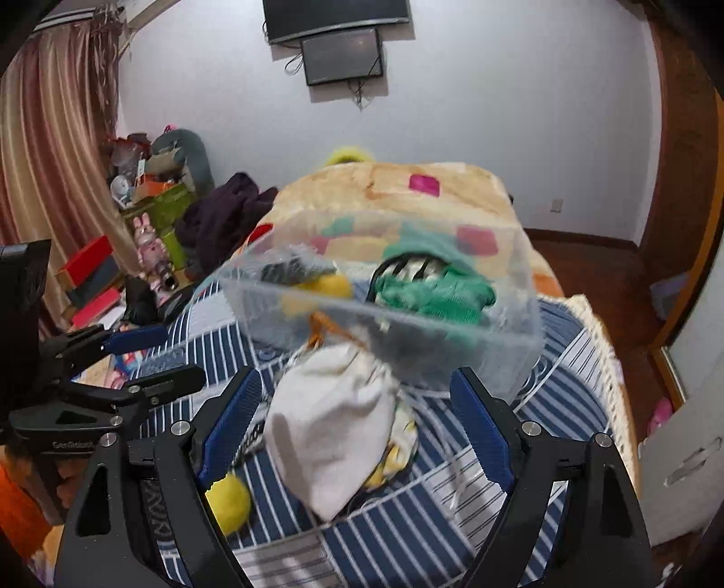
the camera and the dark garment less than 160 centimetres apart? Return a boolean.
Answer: true
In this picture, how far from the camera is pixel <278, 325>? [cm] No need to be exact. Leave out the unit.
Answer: 22
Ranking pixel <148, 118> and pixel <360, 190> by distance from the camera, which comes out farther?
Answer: pixel <148, 118>
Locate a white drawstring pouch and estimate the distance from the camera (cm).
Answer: <331, 429>, 14 centimetres
